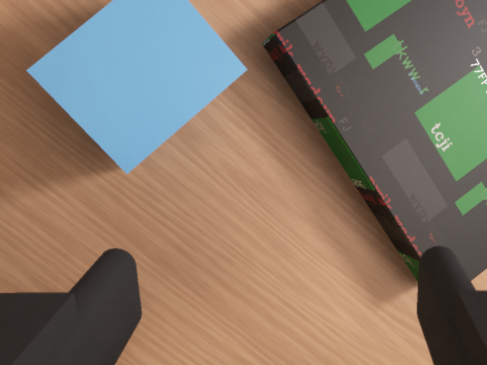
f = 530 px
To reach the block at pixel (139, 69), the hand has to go left.
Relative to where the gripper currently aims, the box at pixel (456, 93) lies 61 mm right and 38 mm up.
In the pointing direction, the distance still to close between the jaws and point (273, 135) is 77 mm.
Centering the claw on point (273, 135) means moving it 6 mm left and 22 mm up.
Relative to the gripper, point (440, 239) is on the right.
